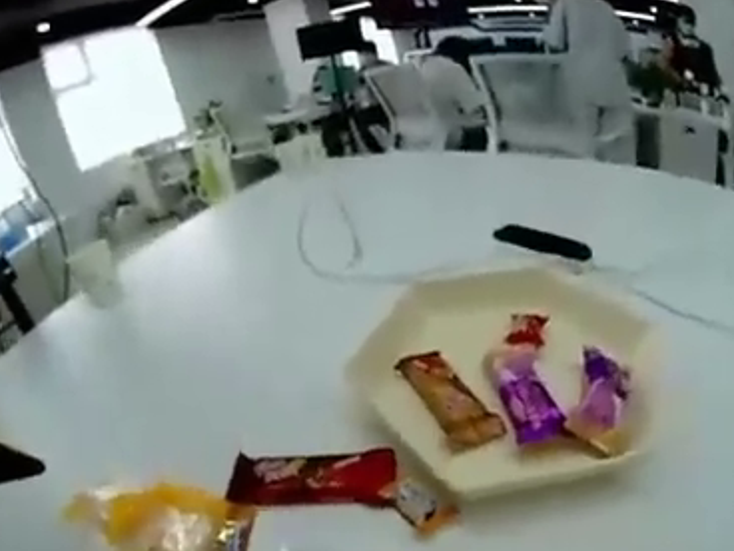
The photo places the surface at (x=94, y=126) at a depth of 3.9 meters.
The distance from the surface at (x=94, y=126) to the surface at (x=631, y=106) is 4.9 meters.
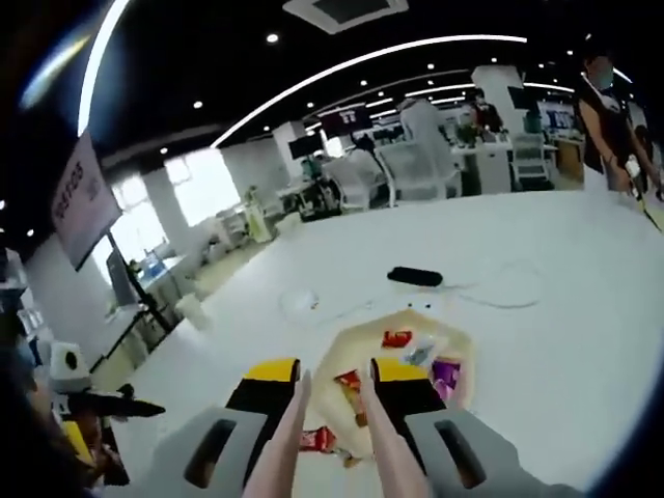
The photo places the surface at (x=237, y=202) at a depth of 4.9 meters.
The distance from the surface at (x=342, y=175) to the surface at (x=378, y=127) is 4.1 meters.
